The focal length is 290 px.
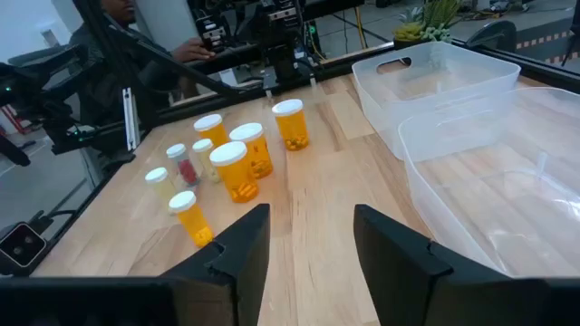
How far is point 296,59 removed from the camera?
70.9 centimetres

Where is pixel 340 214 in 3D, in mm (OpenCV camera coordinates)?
(56, 52, 310)

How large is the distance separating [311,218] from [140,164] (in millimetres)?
396

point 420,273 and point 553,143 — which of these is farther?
point 553,143

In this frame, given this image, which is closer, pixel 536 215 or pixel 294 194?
pixel 536 215

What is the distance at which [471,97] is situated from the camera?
31.0 centimetres

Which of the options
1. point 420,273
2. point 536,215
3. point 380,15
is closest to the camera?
point 420,273

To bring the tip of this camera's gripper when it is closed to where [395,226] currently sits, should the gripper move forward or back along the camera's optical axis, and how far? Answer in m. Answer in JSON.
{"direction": "back", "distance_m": 0.025}

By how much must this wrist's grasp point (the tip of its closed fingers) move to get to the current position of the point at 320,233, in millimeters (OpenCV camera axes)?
(23, 50, 186)

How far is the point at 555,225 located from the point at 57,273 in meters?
0.508

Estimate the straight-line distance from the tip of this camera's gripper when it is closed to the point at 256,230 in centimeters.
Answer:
3.4

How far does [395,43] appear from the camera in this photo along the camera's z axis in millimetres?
610

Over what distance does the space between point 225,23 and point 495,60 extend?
403 millimetres

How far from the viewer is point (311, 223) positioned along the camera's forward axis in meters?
0.311

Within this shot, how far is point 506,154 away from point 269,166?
27.9 cm

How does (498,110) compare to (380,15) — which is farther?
(380,15)

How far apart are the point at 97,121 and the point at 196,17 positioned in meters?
0.452

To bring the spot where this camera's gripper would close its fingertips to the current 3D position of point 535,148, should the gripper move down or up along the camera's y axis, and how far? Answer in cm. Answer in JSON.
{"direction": "up", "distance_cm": 3.6}

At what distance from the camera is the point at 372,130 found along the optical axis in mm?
437

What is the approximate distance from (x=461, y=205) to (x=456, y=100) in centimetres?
11.3

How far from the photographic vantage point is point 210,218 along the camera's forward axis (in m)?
0.362

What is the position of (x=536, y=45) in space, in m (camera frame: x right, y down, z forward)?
(2.196, -1.049, 2.562)

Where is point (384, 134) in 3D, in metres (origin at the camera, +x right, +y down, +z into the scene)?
(0.127, -0.040, 0.384)

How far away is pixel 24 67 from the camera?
0.660m

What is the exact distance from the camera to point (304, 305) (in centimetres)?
23.5

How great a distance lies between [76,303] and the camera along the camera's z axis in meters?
0.035

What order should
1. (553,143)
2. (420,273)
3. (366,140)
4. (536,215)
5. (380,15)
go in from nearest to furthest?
(420,273), (536,215), (553,143), (366,140), (380,15)
